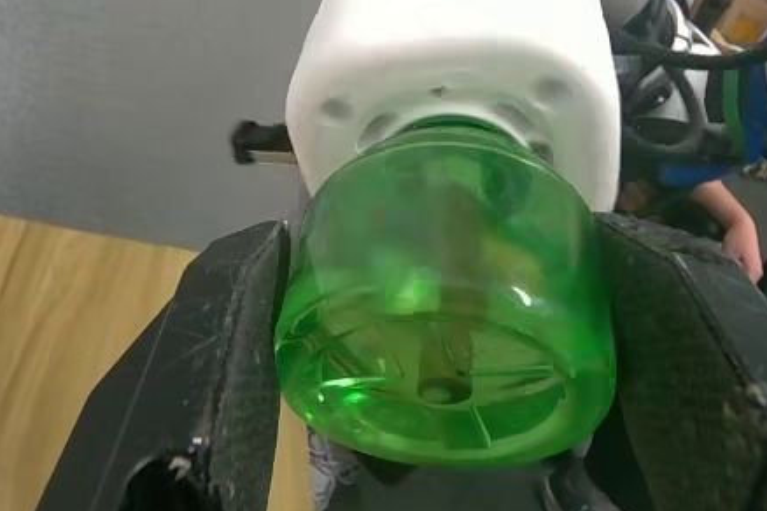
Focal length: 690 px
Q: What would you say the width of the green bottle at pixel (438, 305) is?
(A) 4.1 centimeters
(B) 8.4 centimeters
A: A
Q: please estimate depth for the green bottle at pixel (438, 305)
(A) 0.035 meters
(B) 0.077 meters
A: B
